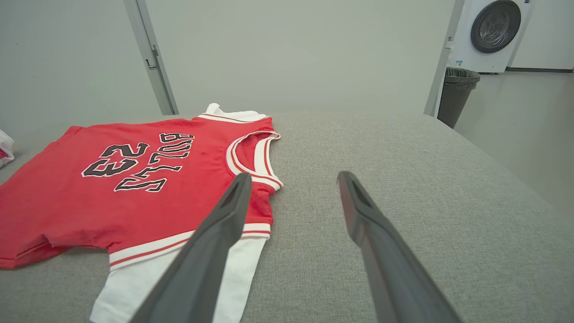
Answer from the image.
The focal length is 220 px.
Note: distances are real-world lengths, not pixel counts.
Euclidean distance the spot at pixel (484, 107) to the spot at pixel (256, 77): 210 cm.
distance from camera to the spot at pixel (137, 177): 29 cm.
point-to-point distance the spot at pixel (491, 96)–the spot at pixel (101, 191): 288 cm.
